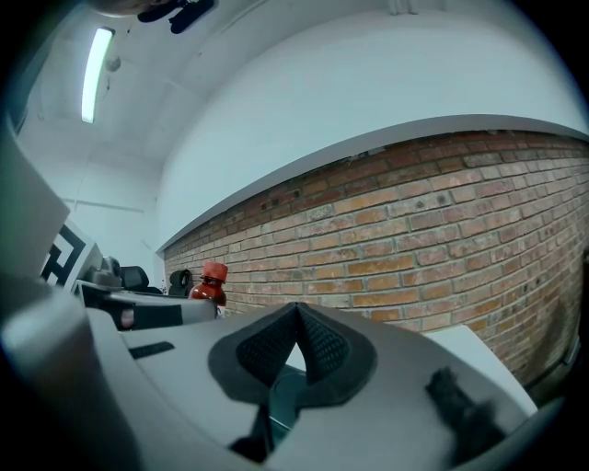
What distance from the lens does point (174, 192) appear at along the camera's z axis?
1197 mm

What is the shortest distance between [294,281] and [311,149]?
51.6 cm

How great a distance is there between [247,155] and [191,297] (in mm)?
649

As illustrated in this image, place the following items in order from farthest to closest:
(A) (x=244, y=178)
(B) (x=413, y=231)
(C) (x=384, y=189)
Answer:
(A) (x=244, y=178)
(C) (x=384, y=189)
(B) (x=413, y=231)

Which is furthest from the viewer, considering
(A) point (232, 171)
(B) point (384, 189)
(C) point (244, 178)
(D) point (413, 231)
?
(A) point (232, 171)

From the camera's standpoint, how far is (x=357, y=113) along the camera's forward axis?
350 mm

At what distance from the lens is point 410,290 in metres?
0.372

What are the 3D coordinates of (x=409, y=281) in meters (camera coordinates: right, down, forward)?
(0.375, 0.155, 0.378)

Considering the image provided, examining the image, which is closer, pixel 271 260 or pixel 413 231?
pixel 413 231

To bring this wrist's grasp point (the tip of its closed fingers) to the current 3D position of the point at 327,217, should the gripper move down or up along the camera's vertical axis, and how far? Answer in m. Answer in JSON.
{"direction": "up", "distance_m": 0.123}

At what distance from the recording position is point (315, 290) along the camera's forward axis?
0.536m

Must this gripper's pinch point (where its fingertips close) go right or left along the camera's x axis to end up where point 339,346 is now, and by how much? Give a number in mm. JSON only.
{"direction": "right", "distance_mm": 27}

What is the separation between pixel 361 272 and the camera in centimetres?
45.9

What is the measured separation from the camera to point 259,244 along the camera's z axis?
2.285 feet

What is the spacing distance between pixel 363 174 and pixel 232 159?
25.25 inches

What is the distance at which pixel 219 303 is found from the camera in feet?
0.447

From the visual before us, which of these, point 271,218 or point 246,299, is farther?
point 246,299

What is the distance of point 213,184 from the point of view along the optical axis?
722 millimetres

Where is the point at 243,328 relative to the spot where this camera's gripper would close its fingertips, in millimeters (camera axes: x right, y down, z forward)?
(-20, -6, -46)

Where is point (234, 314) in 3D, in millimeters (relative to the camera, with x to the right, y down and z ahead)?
(-396, 500, 775)

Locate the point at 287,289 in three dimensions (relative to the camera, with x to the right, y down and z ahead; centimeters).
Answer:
(-4.0, 24.0, 59.7)

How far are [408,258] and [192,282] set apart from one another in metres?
1.569

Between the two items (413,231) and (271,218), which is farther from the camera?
(271,218)

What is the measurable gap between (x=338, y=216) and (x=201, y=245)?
1.091 metres

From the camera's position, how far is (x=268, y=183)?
1.917 feet

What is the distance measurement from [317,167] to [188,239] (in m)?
1.369

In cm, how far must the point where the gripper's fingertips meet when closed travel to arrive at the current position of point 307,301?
49.3
